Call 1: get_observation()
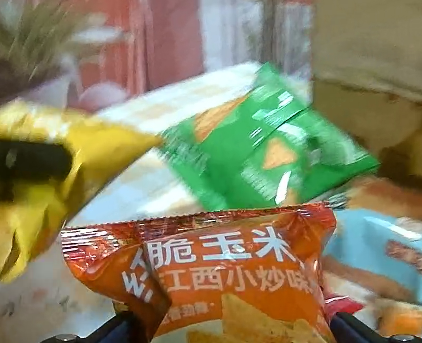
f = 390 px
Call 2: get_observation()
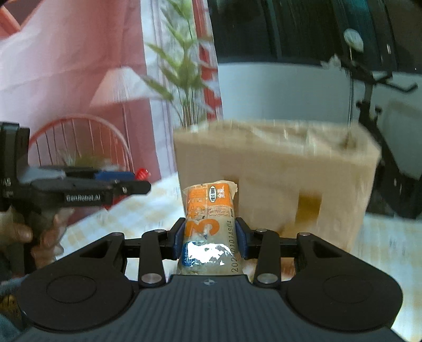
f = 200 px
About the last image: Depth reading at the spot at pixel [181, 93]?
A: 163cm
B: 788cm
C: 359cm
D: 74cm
D: 74cm
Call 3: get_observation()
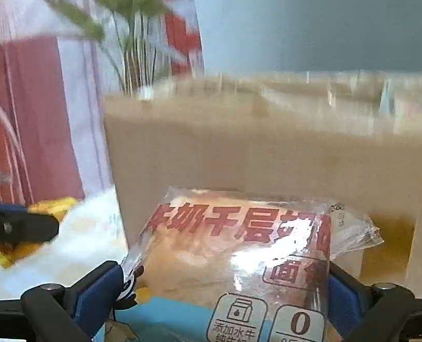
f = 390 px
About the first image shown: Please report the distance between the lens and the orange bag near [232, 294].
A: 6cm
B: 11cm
B: 11cm
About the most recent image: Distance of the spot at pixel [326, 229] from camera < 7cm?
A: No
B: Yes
A: No
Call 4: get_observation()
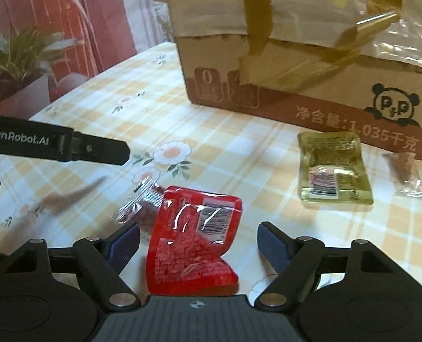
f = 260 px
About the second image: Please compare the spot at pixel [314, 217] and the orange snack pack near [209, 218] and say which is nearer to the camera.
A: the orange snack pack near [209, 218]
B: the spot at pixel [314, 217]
A: the orange snack pack near [209, 218]
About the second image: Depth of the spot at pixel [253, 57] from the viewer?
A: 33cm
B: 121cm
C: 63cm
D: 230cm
B: 121cm
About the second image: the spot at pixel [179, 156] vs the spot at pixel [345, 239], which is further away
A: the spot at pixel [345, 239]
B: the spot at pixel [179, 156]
B: the spot at pixel [179, 156]
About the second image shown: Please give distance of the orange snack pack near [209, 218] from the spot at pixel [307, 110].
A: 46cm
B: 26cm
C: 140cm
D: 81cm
C: 140cm
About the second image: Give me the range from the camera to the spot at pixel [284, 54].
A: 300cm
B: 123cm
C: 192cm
B: 123cm
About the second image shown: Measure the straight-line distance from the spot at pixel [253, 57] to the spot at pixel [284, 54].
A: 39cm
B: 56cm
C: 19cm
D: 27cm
D: 27cm
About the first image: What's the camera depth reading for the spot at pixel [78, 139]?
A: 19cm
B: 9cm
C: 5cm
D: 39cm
A: 19cm
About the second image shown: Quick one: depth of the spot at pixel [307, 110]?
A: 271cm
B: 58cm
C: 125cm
C: 125cm
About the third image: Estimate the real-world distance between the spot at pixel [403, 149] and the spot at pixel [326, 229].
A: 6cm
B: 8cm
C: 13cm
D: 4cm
B: 8cm
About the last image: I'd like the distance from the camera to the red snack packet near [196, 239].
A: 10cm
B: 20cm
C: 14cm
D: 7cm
C: 14cm
